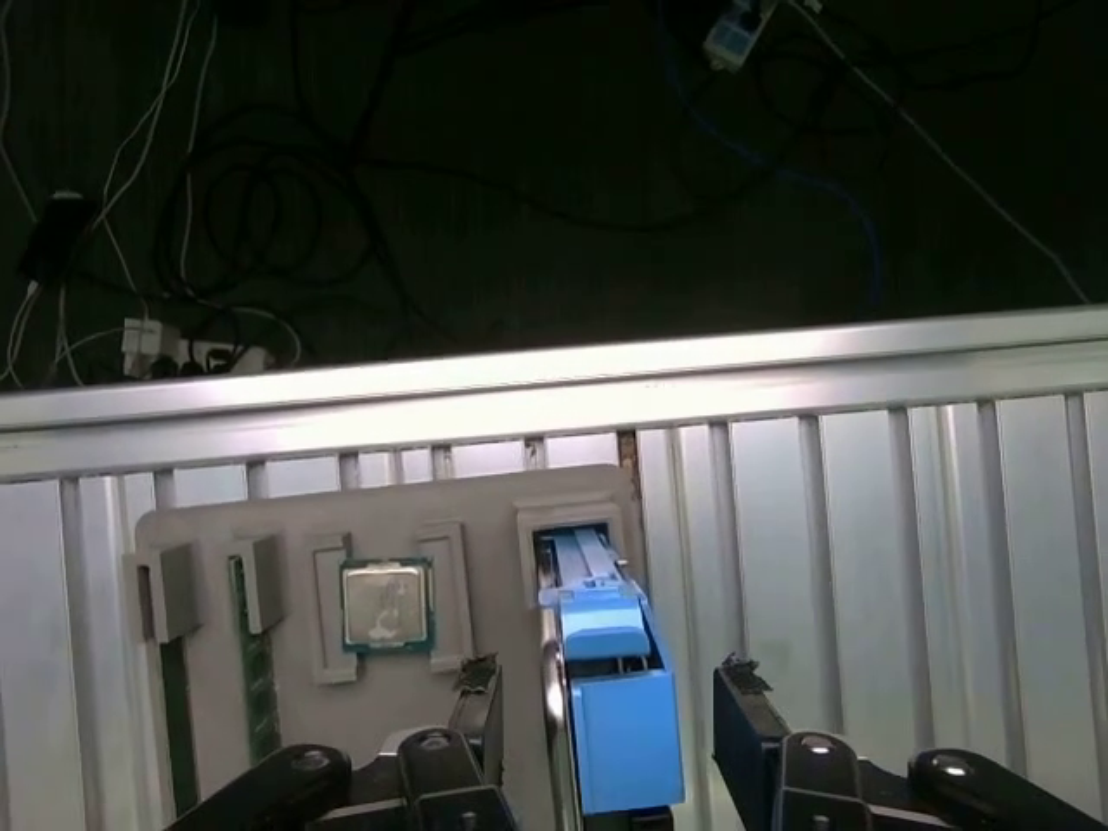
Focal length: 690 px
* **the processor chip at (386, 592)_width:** 35 mm
